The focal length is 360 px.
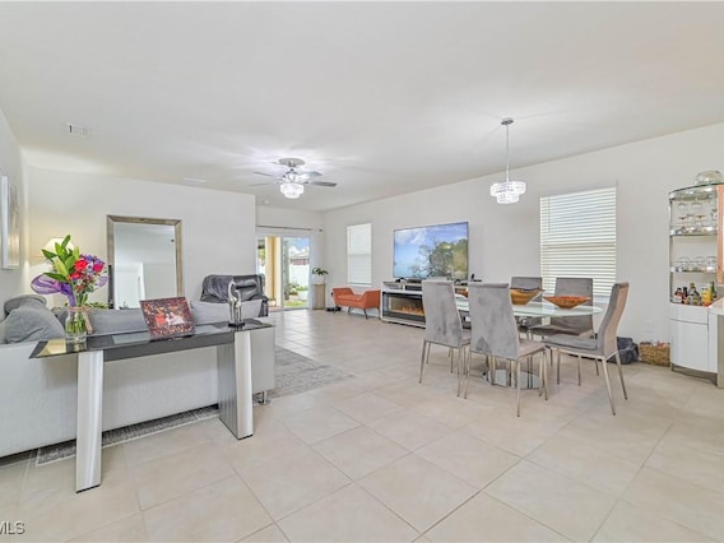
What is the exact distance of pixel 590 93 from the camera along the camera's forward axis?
3.16m

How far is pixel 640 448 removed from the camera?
233 centimetres

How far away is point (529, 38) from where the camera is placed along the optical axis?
2378 millimetres

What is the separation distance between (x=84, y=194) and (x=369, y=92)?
5.18 metres

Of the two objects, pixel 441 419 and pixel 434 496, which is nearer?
pixel 434 496

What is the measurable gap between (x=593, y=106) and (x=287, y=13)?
2.90 meters

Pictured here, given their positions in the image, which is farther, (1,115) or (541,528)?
(1,115)

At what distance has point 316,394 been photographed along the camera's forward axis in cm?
318

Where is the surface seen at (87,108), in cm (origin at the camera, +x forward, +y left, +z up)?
(323, 261, 154)

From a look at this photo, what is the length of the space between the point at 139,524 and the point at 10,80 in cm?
344

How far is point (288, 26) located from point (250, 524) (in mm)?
2724

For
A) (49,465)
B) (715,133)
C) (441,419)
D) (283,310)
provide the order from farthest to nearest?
(283,310)
(715,133)
(441,419)
(49,465)

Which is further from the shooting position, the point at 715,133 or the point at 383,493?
the point at 715,133

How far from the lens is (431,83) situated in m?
2.92

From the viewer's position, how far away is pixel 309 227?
31.2 feet

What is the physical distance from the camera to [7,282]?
340 centimetres

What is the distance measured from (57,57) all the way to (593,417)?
15.5ft

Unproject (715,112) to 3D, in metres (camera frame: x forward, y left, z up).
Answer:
(3.66, -3.44, 1.55)

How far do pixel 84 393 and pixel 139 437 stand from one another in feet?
2.40

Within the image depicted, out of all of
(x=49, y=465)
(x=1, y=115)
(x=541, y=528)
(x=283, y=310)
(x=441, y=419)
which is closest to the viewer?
(x=541, y=528)

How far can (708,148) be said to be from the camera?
4.03 meters

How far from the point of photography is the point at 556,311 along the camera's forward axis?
312 centimetres

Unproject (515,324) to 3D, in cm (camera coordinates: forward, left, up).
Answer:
(293, -123, -43)
